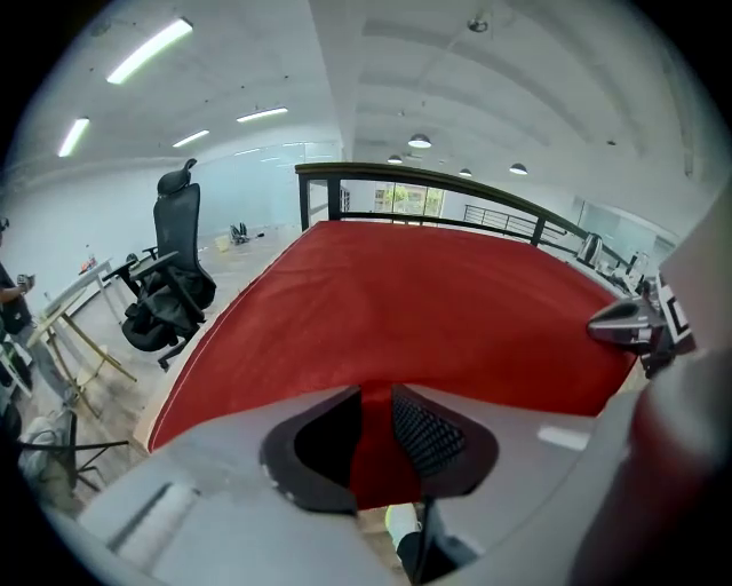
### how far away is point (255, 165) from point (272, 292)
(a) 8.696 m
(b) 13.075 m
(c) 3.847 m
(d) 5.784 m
(d) 5.784 m

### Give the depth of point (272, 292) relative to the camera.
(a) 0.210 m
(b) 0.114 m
(a) 0.210 m

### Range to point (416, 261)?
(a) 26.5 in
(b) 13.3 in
(b) 13.3 in

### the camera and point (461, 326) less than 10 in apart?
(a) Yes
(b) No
(a) Yes

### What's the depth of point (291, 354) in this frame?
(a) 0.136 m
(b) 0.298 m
(a) 0.136 m

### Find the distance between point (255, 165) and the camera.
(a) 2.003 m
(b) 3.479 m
(b) 3.479 m

